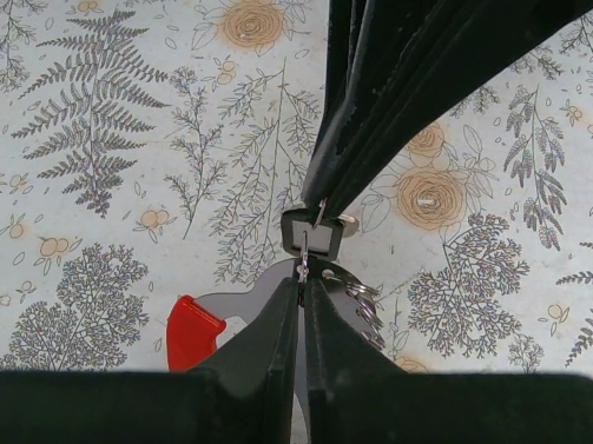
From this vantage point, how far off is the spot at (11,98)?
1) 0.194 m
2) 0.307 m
2)

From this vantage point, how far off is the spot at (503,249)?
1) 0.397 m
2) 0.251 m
2)

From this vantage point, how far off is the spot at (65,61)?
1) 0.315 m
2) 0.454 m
1)

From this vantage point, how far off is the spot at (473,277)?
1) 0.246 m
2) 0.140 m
1)

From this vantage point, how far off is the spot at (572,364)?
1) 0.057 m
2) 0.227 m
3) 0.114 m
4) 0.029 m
2)

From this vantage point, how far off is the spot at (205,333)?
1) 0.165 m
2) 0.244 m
1)

